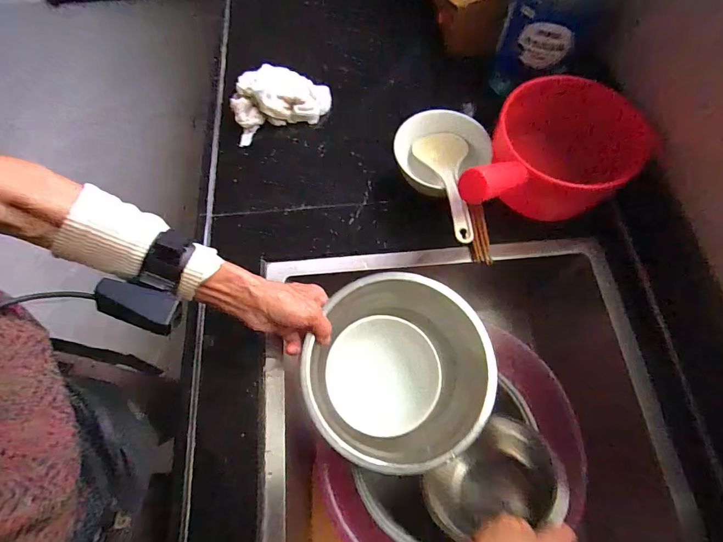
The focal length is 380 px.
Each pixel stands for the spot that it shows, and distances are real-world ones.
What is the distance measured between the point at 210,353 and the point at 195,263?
22.6cm

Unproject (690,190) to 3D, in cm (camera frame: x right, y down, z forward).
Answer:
(52.4, -12.9, 60.7)

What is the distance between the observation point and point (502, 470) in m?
0.48

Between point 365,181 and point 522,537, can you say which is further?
point 365,181

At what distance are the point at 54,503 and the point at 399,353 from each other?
0.31 metres

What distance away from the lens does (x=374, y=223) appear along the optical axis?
52.9 cm

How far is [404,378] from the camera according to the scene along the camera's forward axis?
16.68 inches

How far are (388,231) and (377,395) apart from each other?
0.22 m

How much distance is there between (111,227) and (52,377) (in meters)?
0.14

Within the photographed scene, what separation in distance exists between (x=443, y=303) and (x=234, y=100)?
1.470 feet

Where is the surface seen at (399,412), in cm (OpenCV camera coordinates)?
(4.1, 15.2, 40.9)

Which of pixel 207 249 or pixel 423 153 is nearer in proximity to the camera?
pixel 207 249

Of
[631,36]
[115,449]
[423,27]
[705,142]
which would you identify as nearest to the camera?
[115,449]

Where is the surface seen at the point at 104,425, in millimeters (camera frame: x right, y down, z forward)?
(-234, 141, 348)

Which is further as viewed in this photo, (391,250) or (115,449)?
(391,250)

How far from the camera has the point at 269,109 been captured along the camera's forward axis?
578 mm

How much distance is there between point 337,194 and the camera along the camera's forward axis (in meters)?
0.55

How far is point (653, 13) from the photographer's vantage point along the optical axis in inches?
18.58

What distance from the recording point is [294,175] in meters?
0.57

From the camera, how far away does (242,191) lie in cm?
55.5

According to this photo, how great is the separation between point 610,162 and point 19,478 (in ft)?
2.37

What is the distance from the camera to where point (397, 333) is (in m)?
0.44

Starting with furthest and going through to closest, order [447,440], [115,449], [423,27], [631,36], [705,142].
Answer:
[423,27] → [705,142] → [631,36] → [447,440] → [115,449]
